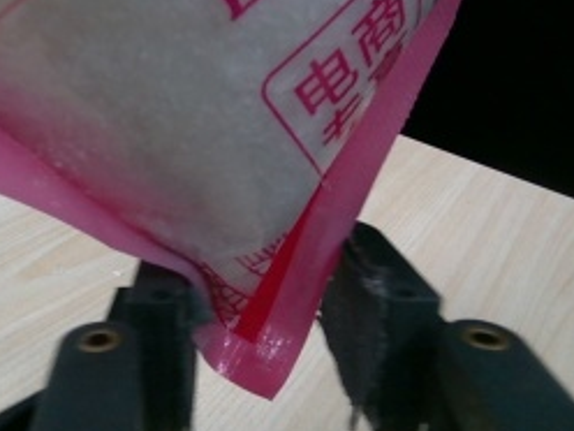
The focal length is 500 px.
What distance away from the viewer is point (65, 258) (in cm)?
20.8

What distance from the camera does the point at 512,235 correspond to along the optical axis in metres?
0.284

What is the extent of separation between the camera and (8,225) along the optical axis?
8.57 inches

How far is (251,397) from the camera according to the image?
0.171m

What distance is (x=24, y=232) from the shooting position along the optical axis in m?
0.216

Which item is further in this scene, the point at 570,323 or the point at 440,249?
the point at 440,249

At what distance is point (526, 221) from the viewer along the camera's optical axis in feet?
0.978

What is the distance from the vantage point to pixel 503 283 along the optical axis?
24.9 cm

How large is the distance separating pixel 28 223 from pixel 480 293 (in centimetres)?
21.0

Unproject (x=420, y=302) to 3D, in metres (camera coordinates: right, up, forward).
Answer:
(0.019, -0.013, 0.078)

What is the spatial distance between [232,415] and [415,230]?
0.490 ft

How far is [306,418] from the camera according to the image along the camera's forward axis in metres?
0.169

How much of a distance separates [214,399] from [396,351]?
10.5cm

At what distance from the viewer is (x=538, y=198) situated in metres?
0.321

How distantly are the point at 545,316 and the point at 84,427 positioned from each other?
0.228 metres

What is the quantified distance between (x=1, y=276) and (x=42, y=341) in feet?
0.135

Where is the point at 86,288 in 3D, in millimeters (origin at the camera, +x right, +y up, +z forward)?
(-82, -30, 196)

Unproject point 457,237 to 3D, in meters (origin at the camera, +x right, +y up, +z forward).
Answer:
(0.087, -0.012, 0.273)

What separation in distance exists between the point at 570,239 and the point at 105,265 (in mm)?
242
